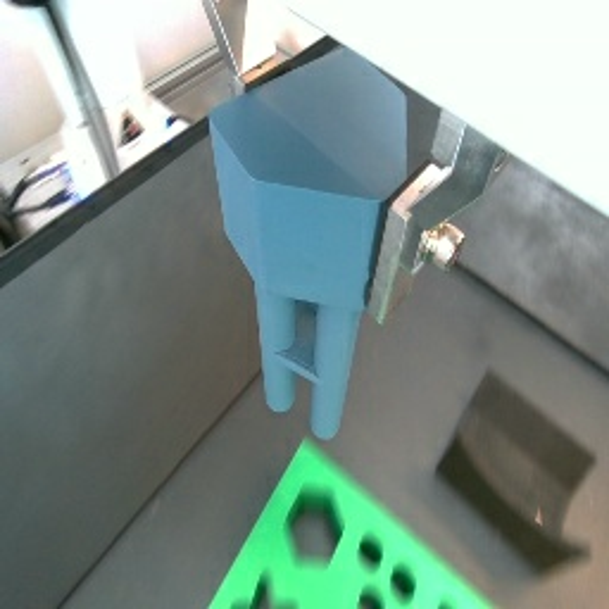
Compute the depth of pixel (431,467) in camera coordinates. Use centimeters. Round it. 41 cm
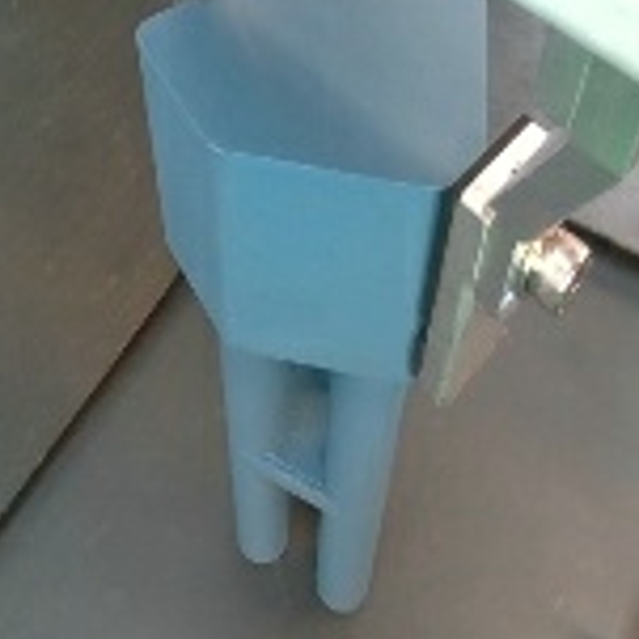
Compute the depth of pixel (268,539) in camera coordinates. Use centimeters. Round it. 22 cm
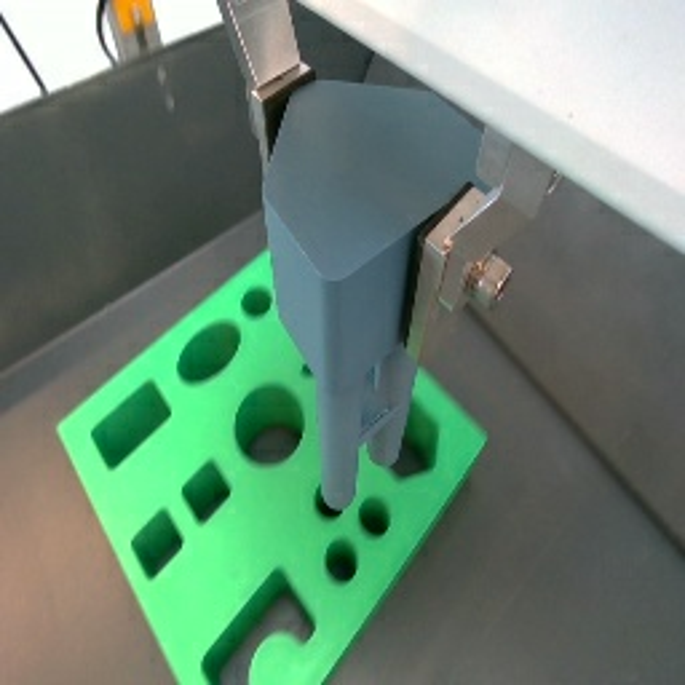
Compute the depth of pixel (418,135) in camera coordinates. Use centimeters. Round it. 12 cm
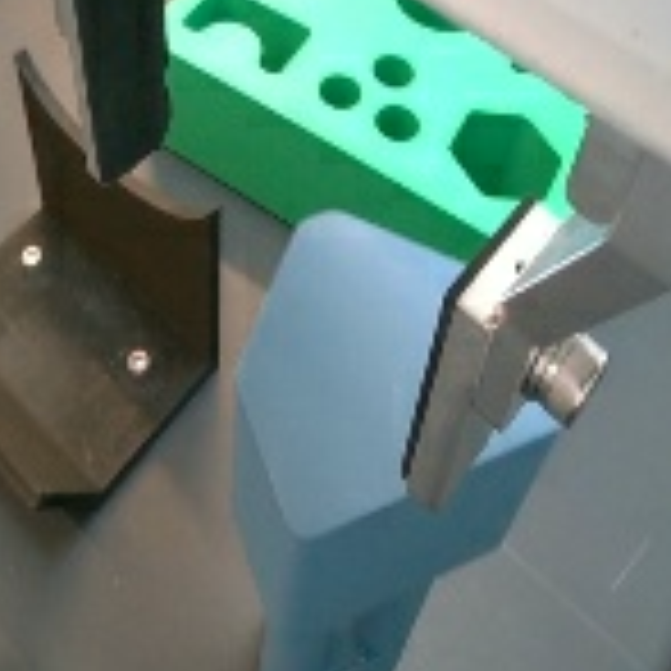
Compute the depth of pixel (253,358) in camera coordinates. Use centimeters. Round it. 15 cm
